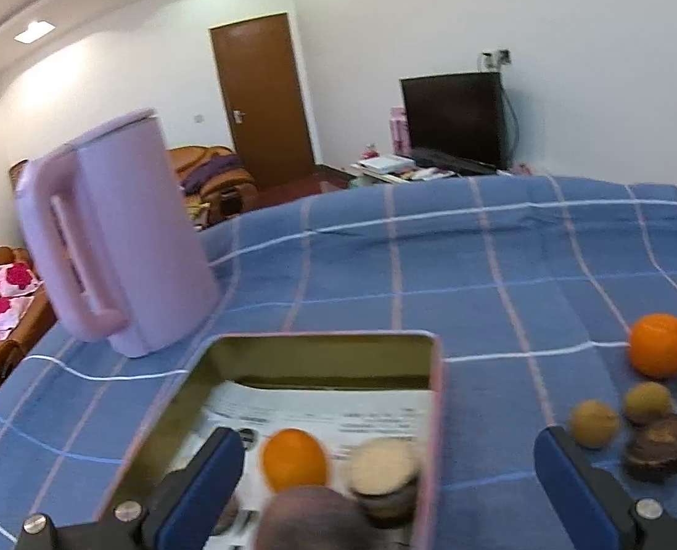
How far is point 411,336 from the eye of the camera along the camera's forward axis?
0.197 meters

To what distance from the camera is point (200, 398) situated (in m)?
0.221

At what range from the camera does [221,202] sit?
9.953 ft

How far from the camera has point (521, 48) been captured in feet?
4.109

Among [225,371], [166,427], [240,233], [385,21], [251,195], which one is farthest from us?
[251,195]

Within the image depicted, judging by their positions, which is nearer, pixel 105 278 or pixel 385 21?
pixel 105 278

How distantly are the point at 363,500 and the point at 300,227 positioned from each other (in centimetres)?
30.5

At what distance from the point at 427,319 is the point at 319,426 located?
121mm

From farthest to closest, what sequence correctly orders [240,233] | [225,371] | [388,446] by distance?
[240,233]
[225,371]
[388,446]

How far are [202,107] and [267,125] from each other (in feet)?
2.569

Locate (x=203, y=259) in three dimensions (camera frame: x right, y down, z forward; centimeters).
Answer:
(-14.1, -1.8, 37.6)

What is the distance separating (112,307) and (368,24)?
2.781 meters

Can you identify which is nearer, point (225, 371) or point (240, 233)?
point (225, 371)

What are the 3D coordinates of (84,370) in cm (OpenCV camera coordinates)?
(-26.7, 8.6, 31.7)

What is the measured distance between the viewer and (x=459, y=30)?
5.081ft

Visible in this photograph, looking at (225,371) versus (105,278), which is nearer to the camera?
(225,371)

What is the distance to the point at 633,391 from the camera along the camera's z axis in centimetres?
15.3

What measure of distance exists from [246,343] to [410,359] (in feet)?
0.344

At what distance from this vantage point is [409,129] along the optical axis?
2.041 metres

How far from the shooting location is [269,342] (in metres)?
0.230

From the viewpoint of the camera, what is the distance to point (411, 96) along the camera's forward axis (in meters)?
1.888

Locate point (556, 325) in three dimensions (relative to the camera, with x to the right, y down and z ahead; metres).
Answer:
(0.159, 0.034, 0.241)

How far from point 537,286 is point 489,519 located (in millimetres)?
211
